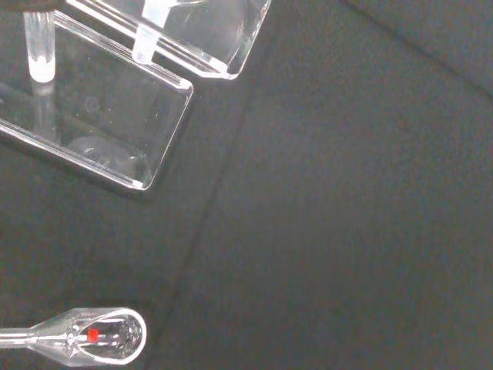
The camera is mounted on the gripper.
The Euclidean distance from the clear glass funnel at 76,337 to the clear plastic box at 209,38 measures 21.2 cm.
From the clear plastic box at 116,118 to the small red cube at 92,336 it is 15.4 cm.
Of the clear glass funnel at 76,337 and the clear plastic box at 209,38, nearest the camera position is the clear plastic box.
